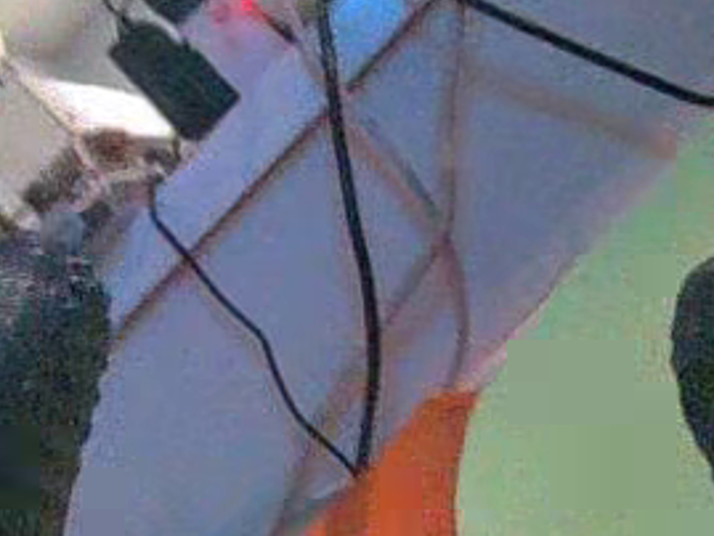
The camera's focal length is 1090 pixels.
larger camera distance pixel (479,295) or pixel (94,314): pixel (479,295)
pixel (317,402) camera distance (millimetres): 601
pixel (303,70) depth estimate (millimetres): 583
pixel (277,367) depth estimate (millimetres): 599
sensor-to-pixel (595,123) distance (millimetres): 585
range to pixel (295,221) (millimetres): 584
